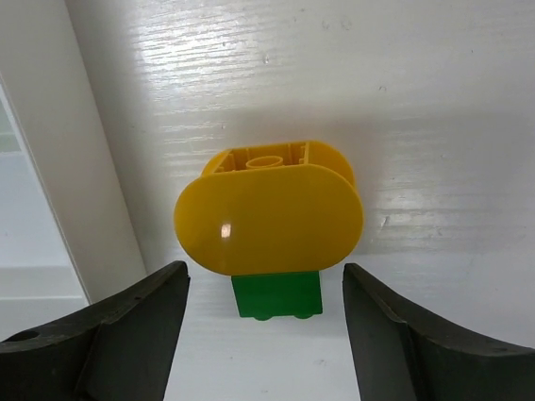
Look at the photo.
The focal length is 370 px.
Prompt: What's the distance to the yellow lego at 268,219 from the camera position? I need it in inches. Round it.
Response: 4 inches or so.

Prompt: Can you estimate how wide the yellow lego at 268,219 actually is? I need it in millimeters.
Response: It's about 60 millimeters across.

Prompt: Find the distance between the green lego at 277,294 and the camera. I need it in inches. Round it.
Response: Close to 5 inches.

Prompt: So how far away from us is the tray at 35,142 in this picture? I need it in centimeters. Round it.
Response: It's roughly 11 centimeters from the lens.

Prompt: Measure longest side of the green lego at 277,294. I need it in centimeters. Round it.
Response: I'd put the green lego at 277,294 at 3 centimeters.

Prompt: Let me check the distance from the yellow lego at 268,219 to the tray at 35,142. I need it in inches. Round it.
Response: Around 3 inches.

